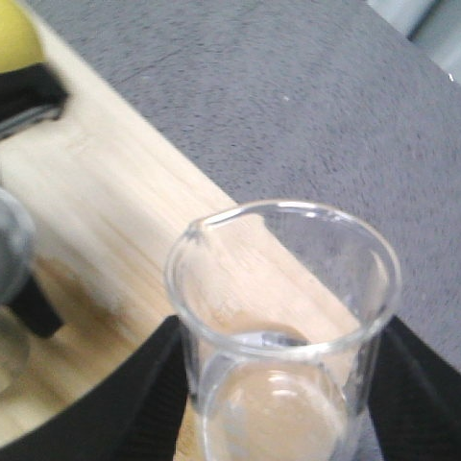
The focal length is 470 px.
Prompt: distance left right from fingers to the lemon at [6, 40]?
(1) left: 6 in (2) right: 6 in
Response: 1

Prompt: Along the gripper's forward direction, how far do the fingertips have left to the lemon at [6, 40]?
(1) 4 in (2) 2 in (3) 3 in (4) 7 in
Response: 4

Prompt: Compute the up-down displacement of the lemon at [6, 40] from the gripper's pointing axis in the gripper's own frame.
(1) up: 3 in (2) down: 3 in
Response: 1

